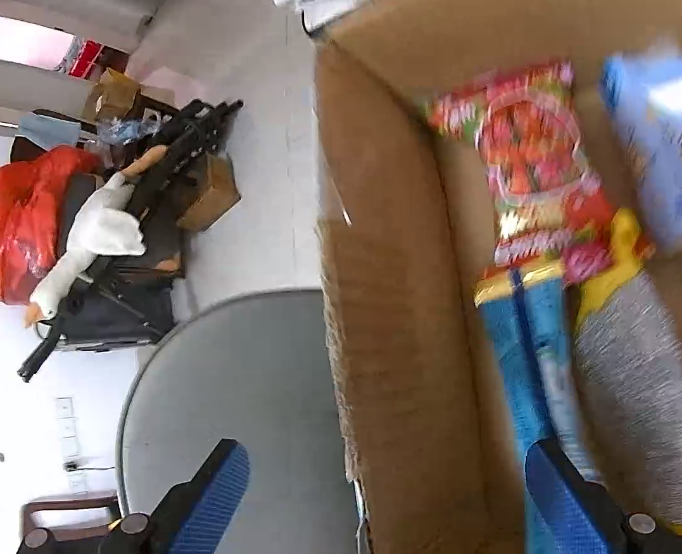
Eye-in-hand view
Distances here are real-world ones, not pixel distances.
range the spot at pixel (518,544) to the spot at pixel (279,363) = 19.0 centimetres
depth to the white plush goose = 105.7 centimetres
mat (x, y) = Not in view
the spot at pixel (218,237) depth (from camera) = 154.1 centimetres
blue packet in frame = Y
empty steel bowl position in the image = Not found
